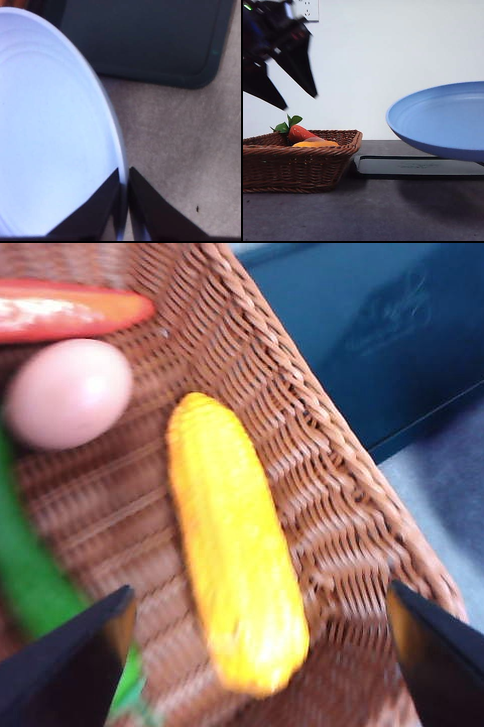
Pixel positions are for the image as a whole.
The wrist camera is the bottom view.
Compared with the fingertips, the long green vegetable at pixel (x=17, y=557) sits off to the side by ten centimetres left.
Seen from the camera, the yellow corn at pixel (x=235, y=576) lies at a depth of nineteen centimetres.
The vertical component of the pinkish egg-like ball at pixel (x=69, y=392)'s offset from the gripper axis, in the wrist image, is four centimetres up.
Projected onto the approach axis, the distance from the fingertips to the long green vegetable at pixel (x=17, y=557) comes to six centimetres.
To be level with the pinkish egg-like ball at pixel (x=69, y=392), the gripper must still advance eleven centimetres.
